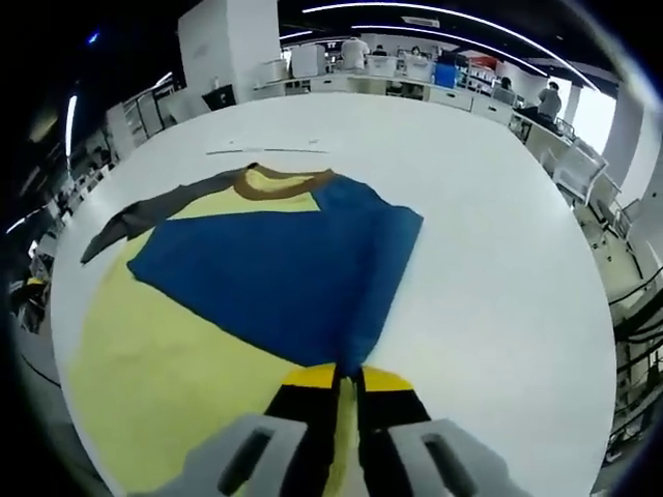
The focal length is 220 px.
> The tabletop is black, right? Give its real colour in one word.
White
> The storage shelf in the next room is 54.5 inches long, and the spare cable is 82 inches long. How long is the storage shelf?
The storage shelf is 54.5 inches long.
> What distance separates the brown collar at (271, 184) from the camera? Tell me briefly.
That's 23.8 centimeters.
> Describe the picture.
A gripper holds the end of a blue sleeve folded across a yellow shirt, which lies on a large white table in an office-like room.
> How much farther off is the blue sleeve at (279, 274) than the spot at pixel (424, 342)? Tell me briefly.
3.0 centimeters more distance.
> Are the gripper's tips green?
No, they're yellow.
